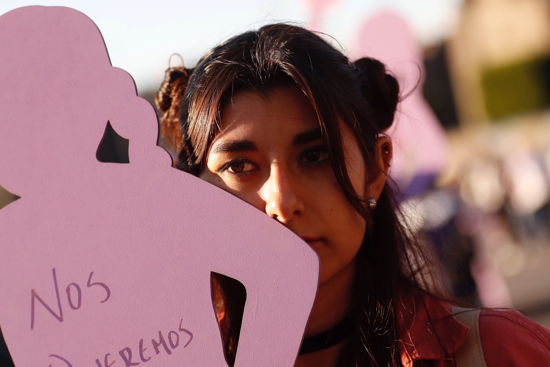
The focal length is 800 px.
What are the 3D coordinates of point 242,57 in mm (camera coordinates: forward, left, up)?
(1375, 56, 217)

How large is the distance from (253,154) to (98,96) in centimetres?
27

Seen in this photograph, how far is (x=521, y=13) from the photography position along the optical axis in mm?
27177

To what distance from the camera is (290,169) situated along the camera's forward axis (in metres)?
1.29

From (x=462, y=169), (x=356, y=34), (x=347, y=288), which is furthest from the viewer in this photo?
(x=462, y=169)

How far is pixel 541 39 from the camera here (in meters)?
26.7

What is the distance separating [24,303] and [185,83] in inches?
22.6

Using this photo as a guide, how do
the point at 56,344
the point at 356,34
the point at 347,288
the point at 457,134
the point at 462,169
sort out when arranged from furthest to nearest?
the point at 457,134, the point at 462,169, the point at 356,34, the point at 347,288, the point at 56,344

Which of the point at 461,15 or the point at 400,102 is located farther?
the point at 461,15

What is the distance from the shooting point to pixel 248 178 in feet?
4.27

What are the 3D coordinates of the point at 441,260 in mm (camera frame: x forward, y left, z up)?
(1919, -390, -180)

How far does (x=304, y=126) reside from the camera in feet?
4.31

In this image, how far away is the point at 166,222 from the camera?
1.19 m

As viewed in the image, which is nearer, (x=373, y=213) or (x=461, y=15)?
(x=373, y=213)

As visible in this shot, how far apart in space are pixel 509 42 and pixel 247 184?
2754cm

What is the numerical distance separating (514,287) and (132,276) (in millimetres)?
9330

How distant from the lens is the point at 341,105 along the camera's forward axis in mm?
1359

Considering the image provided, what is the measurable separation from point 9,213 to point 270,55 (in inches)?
19.7

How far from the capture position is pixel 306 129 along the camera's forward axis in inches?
51.7

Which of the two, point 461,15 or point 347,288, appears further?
point 461,15

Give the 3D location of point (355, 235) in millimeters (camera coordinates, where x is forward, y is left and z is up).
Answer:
(1378, -136, -89)

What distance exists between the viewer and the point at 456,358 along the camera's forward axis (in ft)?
4.50

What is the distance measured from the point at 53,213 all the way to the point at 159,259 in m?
0.17
